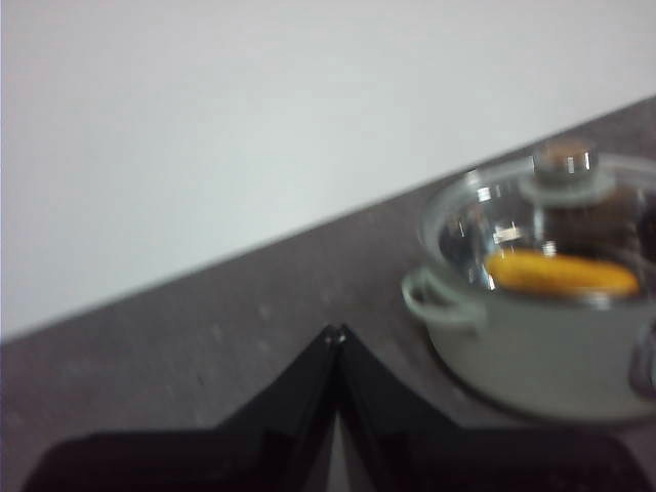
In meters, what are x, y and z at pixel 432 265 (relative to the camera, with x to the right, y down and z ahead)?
(0.079, 0.016, 0.379)

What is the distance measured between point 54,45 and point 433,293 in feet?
1.893

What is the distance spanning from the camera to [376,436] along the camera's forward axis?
76mm

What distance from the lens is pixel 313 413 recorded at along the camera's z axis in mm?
90

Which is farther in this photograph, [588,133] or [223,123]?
[588,133]

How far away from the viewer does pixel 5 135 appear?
618 millimetres

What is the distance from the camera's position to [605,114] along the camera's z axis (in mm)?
976

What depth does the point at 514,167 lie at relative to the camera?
49.5 cm

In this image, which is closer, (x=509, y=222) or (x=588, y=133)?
(x=509, y=222)

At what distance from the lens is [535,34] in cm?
83.7

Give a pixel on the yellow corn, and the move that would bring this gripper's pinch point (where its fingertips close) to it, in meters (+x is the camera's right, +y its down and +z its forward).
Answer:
(560, 275), offset (0.191, -0.003, 0.265)

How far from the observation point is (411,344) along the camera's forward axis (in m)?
0.505

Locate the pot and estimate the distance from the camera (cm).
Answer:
(533, 343), 32.7 cm

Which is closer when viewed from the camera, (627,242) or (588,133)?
(627,242)

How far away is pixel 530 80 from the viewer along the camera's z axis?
875mm

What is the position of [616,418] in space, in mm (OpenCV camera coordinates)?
(204, 125, 340)

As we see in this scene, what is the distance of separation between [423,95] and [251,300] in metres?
0.457

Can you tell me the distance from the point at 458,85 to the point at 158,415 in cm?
69.7

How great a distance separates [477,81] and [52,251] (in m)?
0.748
